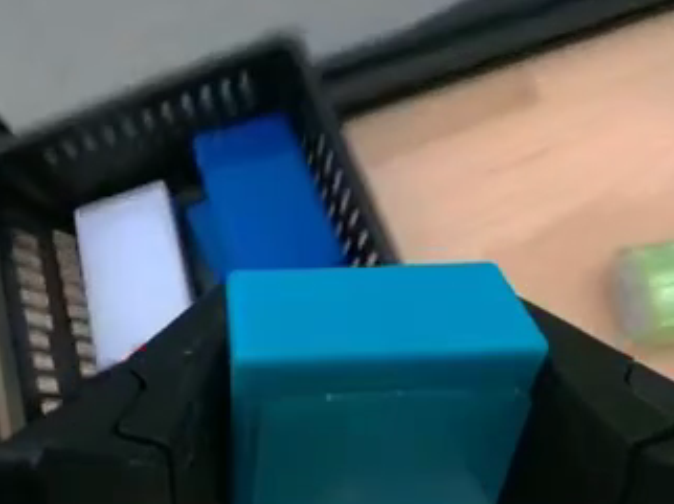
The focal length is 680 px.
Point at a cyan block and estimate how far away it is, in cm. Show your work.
Position in the image: (384, 354)
Endpoints: (231, 407), (530, 407)
Size in pixels = 530 - 231 = 299 px
True size ≈ 3.5 cm
Distance from the camera = focal length · true size / size in pixels = 680 · 3.5 / 299 = 8.0 cm
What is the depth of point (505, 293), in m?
0.084
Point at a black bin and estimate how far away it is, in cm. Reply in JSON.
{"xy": [164, 170], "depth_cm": 23.6}
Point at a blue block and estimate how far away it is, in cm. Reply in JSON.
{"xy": [262, 197], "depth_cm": 21.2}
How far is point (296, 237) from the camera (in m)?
0.204
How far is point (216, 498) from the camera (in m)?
0.077
